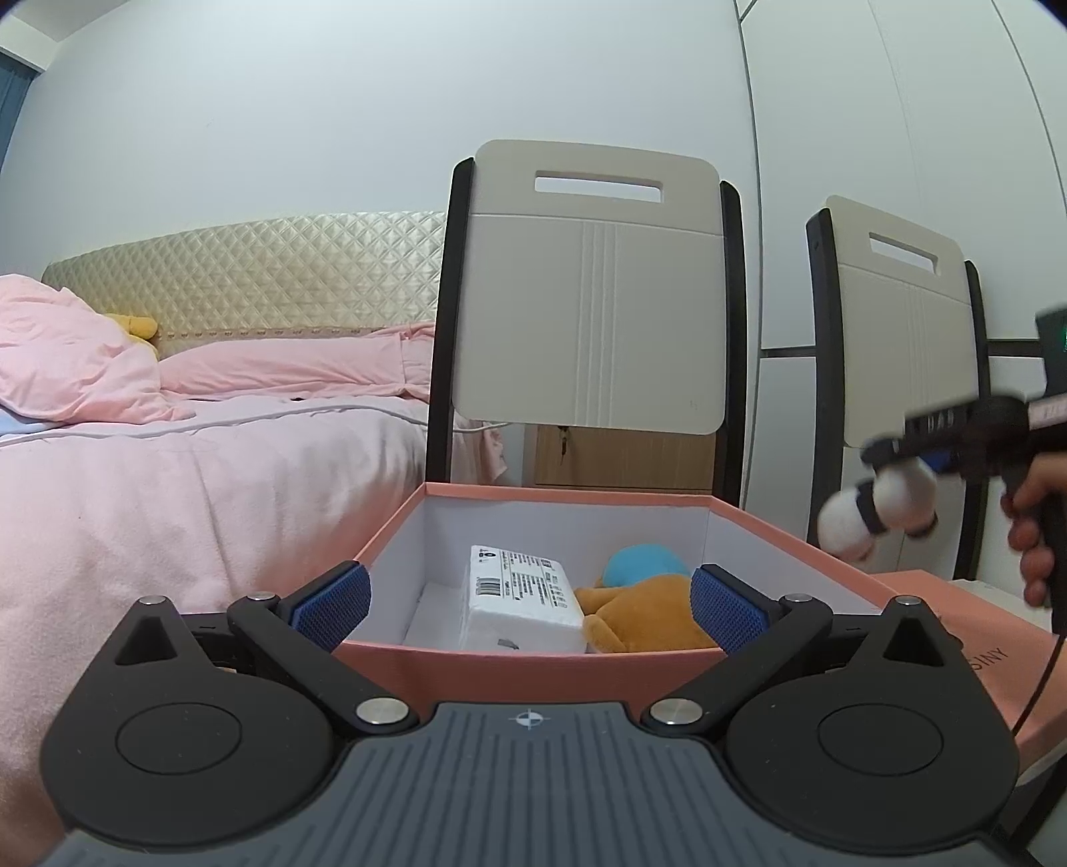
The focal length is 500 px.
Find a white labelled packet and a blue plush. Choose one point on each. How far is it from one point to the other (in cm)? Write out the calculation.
White labelled packet: pixel (521, 599), depth ≈ 34.5 cm
Blue plush: pixel (644, 565), depth ≈ 43.1 cm
Gap across the image ≈ 10.9 cm
Depth gap = 43.1 - 34.5 = 8.6 cm
Distance = √(gap across the image² + depth gap²) = √(10.9² + 8.6²) = 13.9 cm
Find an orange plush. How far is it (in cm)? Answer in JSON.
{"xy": [646, 617], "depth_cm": 32.4}
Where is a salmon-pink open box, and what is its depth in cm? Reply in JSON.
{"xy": [533, 666], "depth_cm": 15.2}
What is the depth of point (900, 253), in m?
0.527
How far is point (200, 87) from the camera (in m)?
1.190
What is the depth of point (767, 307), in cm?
133.7
